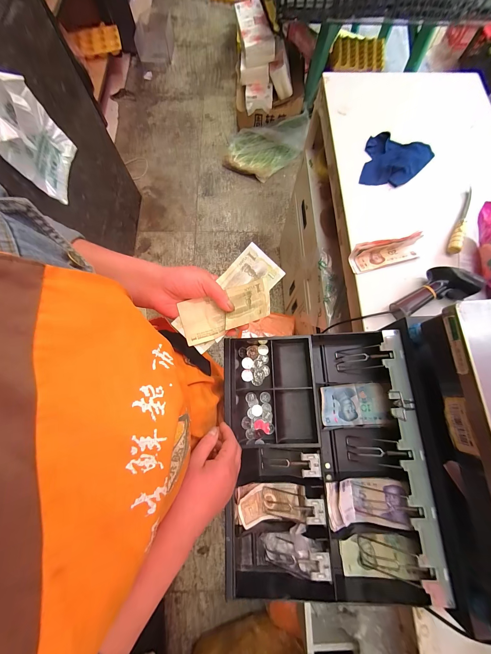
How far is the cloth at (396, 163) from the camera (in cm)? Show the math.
Opposite edges: (366, 153), (434, 153)
Physical span across the view ≈ 16.8 cm
Apparent span = 434 − 366 = 68 px
Focal length ≈ 250 px
Distance from the camera = focal length × physical span ÷ apparent span = 250 × 16.8 ÷ 68 = 61.8 cm
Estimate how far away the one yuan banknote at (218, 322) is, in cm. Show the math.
Opposite edges: (181, 327), (269, 300)
Physical span across the view ≈ 12.3 cm
Apparent span = √((269 − 181)² + (327 − 300)²) = 92 px
Distance from the camera = focal length × physical span ÷ apparent span = 250 × 12.3 ÷ 92 = 33.4 cm
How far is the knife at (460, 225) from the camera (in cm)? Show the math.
Opposite edges: (471, 187), (450, 255)
Physical span across the view ≈ 16.2 cm
Apparent span = √((471 − 450)² + (255 − 187)²) = 71 px
Distance from the camera = focal length × physical span ÷ apparent span = 250 × 16.2 ÷ 71 = 57.0 cm
